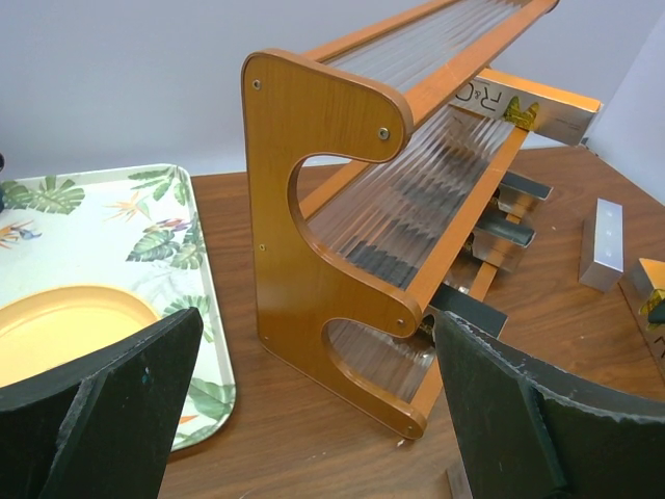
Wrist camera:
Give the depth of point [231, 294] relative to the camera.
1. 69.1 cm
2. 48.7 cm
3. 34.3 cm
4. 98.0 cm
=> 2
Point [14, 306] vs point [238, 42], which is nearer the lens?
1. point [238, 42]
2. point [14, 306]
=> 2
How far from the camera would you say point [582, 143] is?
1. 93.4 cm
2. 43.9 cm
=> 1
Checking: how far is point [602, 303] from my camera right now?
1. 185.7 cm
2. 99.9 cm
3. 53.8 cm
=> 3
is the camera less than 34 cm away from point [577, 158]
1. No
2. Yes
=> 1
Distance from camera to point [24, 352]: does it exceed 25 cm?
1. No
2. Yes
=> 2
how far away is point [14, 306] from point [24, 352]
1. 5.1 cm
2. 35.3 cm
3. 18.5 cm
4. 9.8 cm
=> 1
